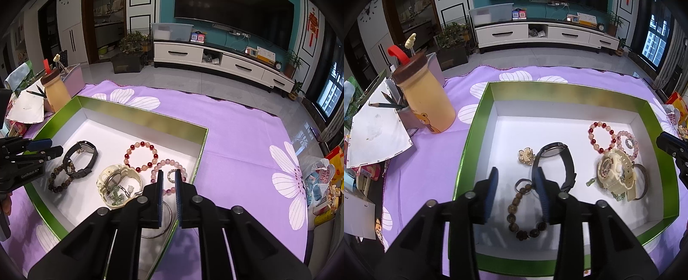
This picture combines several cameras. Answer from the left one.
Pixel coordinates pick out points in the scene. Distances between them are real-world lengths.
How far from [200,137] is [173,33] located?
1.608 meters

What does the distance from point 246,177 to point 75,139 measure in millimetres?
353

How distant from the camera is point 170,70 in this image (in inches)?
60.13

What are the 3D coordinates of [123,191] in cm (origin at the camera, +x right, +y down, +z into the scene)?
(-7.1, 7.8, 18.1)

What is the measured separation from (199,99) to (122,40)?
1730 mm

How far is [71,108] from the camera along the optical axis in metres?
0.221

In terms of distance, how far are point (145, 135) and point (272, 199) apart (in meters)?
0.266

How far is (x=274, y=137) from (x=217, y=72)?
1.510 metres

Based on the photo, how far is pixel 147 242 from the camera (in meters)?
0.134

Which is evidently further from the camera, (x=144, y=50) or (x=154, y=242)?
(x=144, y=50)

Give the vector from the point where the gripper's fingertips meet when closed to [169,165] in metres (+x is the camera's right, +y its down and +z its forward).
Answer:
(-0.003, 0.005, 0.084)

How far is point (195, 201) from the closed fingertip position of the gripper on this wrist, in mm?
58

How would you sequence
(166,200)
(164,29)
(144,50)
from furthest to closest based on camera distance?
1. (144,50)
2. (164,29)
3. (166,200)

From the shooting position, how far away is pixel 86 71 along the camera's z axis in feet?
5.495

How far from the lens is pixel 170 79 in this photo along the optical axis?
1.352m

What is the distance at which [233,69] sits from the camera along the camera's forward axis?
4.419ft

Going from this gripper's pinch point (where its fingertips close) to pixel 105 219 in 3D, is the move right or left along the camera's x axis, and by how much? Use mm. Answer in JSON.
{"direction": "left", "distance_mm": 33}

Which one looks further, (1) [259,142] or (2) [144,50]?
(2) [144,50]

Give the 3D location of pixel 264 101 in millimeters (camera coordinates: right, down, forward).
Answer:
(1149, -462, 1253)

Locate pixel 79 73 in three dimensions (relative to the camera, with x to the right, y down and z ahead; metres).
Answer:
(-0.319, -0.233, 0.342)

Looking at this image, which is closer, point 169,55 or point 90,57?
point 169,55

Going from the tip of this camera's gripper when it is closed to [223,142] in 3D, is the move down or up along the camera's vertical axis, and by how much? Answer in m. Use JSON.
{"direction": "up", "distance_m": 0.032}

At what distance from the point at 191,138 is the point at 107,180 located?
5.14 inches

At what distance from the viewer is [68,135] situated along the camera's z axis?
23.3 cm

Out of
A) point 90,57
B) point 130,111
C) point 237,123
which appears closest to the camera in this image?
point 130,111

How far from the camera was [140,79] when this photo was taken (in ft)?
4.409

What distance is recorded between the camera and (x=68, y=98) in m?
0.275
